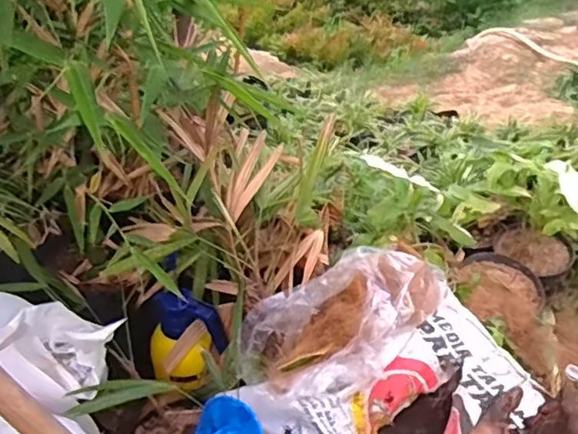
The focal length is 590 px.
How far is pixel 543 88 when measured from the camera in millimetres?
2473

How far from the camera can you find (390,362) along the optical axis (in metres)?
1.001

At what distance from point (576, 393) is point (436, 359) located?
63.8 centimetres

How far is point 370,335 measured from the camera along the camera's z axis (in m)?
0.945

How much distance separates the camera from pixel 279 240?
1.089 m

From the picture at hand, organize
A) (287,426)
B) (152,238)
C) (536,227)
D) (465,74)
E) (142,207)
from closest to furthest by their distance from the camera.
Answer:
(287,426) < (152,238) < (142,207) < (536,227) < (465,74)

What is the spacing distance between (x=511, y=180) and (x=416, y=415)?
0.562 meters

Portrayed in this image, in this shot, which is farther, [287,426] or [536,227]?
[536,227]

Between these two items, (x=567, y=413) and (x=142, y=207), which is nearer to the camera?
(x=567, y=413)

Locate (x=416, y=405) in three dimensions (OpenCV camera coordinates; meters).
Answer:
(0.219, 0.323, 1.013)

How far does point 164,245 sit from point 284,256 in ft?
0.735

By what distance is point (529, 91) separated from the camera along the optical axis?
249.2cm

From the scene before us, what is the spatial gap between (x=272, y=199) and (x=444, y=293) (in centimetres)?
36.6

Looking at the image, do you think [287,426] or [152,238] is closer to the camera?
[287,426]

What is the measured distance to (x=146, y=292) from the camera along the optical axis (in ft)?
3.648

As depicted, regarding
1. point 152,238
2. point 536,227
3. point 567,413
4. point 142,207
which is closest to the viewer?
point 567,413

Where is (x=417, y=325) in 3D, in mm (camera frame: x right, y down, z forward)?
(230, 193, 1057)

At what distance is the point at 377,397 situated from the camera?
97.2 centimetres

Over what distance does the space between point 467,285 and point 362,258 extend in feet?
0.965

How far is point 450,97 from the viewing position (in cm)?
259.1

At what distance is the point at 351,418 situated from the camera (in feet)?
3.004

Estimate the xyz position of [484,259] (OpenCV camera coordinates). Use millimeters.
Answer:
(442, 96, 1337)

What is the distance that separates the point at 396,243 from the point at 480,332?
0.241m
